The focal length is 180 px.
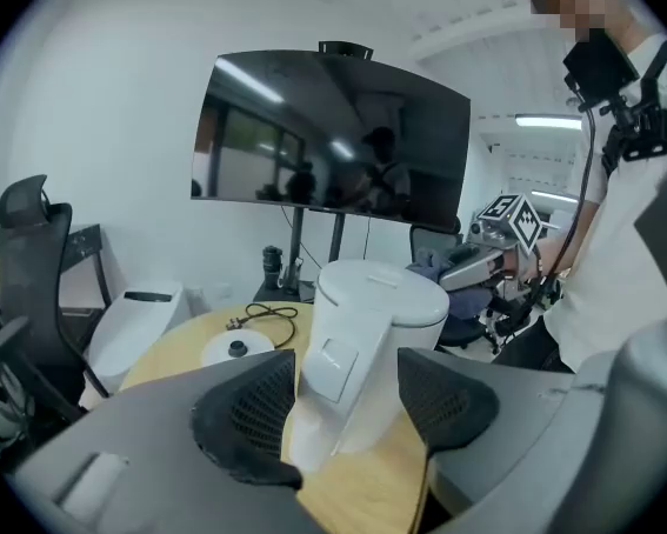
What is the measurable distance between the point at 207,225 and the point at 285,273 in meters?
0.576

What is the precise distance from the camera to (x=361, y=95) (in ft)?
1.756

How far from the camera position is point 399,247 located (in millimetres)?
1663

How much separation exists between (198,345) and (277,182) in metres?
0.618

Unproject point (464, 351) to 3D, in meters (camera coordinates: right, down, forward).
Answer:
(1.218, 0.810, 1.362)

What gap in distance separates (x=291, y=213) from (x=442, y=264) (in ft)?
3.241

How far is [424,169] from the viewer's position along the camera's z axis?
661 mm

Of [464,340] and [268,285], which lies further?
[464,340]

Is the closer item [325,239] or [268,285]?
[268,285]

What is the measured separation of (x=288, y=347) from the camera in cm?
36.4

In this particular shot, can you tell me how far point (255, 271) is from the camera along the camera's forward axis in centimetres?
112.1

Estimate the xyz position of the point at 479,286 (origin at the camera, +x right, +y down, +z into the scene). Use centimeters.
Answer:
(21.2, 3.1, 21.4)

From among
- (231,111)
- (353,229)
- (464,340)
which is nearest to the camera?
(231,111)

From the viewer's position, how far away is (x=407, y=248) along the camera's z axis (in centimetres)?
171.7

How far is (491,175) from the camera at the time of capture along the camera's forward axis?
7.233 feet

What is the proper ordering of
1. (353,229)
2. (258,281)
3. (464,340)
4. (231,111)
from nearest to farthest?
1. (231,111)
2. (464,340)
3. (258,281)
4. (353,229)

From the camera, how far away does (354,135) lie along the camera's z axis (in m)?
0.603

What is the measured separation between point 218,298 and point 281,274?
2.042 ft

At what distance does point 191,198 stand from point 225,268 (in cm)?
49.3

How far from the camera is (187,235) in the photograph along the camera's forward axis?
83.9cm

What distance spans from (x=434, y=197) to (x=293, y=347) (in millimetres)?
811

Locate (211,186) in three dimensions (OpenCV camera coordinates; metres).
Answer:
(-0.526, -0.339, 0.634)

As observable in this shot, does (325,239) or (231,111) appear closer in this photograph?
(231,111)
